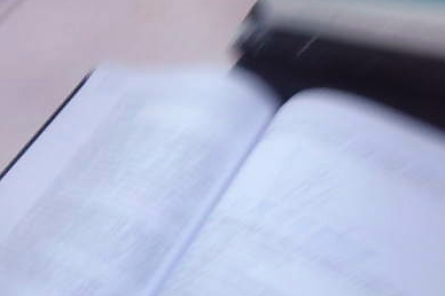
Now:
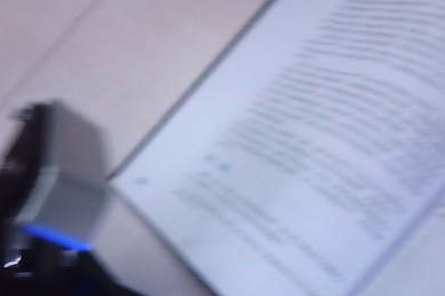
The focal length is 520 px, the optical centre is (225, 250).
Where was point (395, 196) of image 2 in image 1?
[125, 291]
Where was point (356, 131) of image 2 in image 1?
[93, 244]
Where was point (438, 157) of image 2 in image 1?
[153, 258]
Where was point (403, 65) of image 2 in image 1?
[124, 191]
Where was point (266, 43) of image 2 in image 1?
[25, 174]
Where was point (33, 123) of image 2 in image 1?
moved
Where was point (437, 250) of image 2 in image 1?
out of view
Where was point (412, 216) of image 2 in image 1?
out of view
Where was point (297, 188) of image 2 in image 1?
[49, 295]
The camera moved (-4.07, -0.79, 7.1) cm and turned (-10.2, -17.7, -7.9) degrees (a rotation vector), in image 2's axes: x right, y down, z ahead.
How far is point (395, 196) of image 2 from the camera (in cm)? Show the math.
In image 1: (125, 291)
Lens distortion: small
Without the rotation = (125, 291) rotated by (10.2, 17.7, 7.9) degrees = (289, 195)
Parallax in x = 289 - 395 = -106 px
Pixels from centre = 289 - 225 = 64 px
Depth = (focal length * move right - pixels from centre * move ahead) / parallax = (520 * (-4.07) - 64 * 7.1) / (-106) = (-2116.4 - 454.4) / (-106) = -2570.8 / (-106) = 24.3 cm
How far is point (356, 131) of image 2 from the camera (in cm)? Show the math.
In image 1: (93, 244)
Lens distortion: small
Without the rotation = (93, 244) rotated by (10.2, 17.7, 7.9) degrees = (264, 144)
Parallax in x = 264 - 356 = -92 px
Pixels from centre = 264 - 225 = 39 px
Depth = (focal length * move right - pixels from centre * move ahead) / parallax = (520 * (-4.07) - 39 * 7.1) / (-92) = (-2116.4 - 276.9) / (-92) = -2393.3 / (-92) = 26.0 cm
